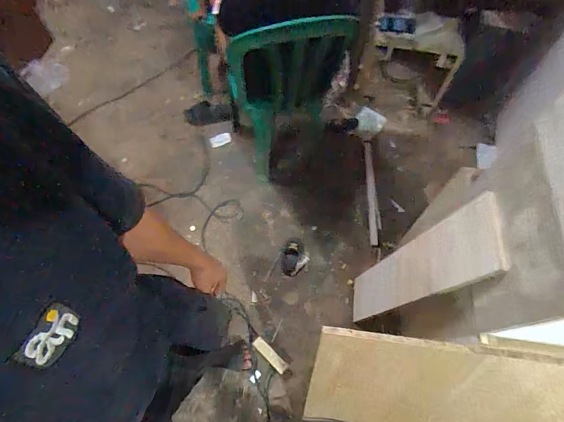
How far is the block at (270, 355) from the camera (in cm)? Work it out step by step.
Opposite edges: (254, 339), (285, 371)
True size ~ 17.4 cm
Apparent size = sqrt((285 - 254)**2 + (371 - 339)**2) = 45 px
Focal length ~ 330 px
Depth = focal length * true size / apparent size = 330 * 17.4 / 45 = 127.6 cm
